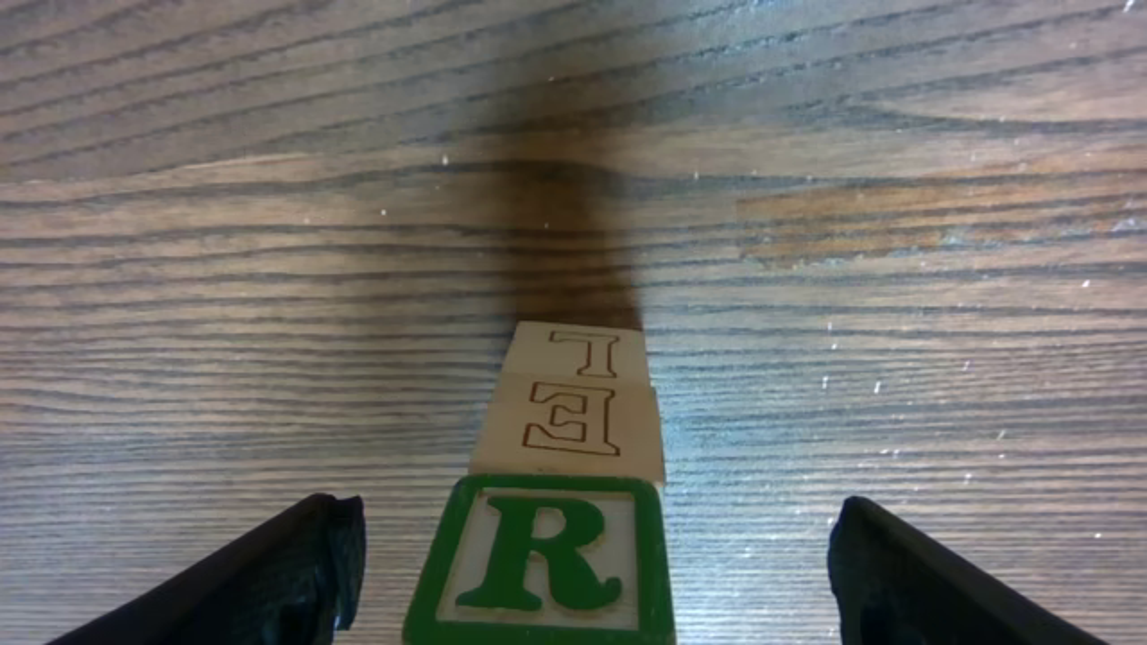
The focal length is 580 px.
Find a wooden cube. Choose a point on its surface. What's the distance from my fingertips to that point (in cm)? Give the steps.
Where the fingertips would meet: pixel (569, 530), depth ≈ 9.5 cm
Wooden cube: pixel (547, 563), depth ≈ 7.1 cm
Ahead = object depth - fingertip depth = 7.1 - 9.5 = -2.4 cm
Right of the fingertips ≈ -0.2 cm
Down from the fingertips ≈ -0.4 cm
Straight-line distance = √(ahead² + right² + down²) = √((-2.4)² + (-0.2)² + (-0.4)²) = 2.4 cm
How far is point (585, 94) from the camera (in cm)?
12.1
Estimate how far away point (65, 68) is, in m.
0.126
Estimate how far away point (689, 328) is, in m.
0.141
